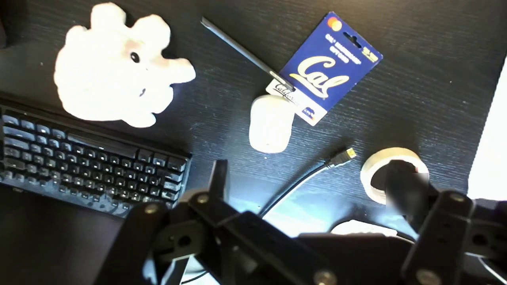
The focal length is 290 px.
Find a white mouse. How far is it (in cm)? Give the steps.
Position in the image: (273, 111)
Endpoints: (251, 120), (291, 127)
Span in pixels = sqrt((291 - 251)^2 + (127 - 120)^2) = 41 px
Actual span ≈ 6.0 cm
Depth = focal length * actual span / span in pixels = 290 * 6.0 / 41 = 42.4 cm
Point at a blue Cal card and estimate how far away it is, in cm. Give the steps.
Position in the image: (331, 61)
Endpoints: (295, 103), (357, 33)
Span in pixels = sqrt((357 - 295)^2 + (103 - 33)^2) = 94 px
Actual span ≈ 12.1 cm
Depth = focal length * actual span / span in pixels = 290 * 12.1 / 94 = 37.3 cm
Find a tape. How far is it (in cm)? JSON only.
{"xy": [395, 153], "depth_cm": 44.2}
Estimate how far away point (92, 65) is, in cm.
31.6
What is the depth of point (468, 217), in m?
0.100
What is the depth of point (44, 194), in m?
0.489
